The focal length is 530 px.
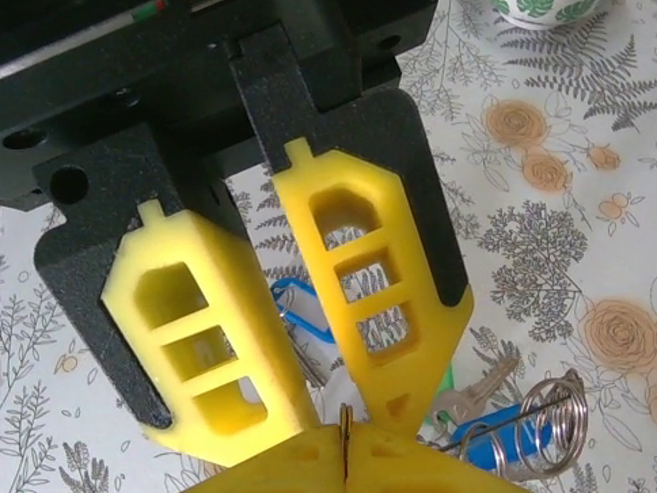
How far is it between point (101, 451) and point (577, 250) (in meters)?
0.263

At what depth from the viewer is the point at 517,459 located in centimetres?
22.1

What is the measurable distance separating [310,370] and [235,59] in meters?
0.195

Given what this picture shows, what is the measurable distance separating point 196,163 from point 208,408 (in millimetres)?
52

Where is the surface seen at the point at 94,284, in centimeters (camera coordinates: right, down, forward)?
(-3.9, 0.6, 8.9)

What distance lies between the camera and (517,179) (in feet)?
1.032

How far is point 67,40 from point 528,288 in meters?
0.250

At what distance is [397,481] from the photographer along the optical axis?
0.070 metres

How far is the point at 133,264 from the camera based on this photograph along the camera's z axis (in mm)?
89

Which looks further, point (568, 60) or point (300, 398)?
point (568, 60)

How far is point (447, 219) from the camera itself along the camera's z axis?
0.093m

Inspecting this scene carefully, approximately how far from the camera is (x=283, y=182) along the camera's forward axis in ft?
0.287

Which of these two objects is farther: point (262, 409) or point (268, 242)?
point (268, 242)

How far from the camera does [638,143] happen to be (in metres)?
0.326

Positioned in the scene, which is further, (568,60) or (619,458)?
(568,60)

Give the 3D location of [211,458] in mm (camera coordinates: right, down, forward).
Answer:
(-22, 39, 98)

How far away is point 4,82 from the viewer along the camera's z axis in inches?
3.35

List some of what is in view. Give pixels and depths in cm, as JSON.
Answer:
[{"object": "silver key", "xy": [466, 399], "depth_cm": 25.0}, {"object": "blue tag", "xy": [508, 446], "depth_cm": 22.2}]
